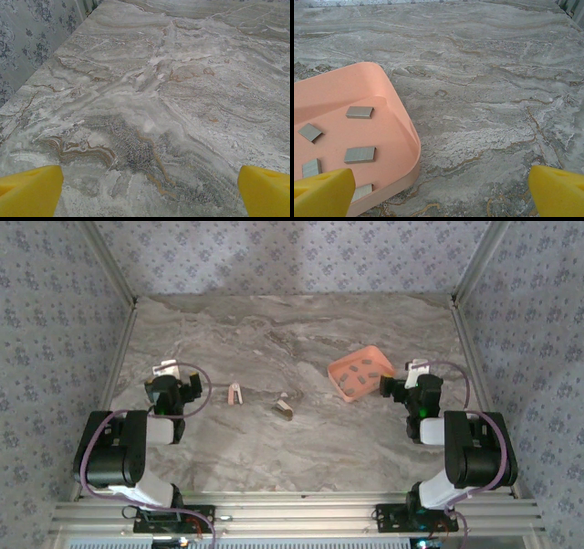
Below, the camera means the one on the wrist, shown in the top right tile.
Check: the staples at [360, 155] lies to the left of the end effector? Yep.
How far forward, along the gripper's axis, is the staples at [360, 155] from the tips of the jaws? About 0.055 m.
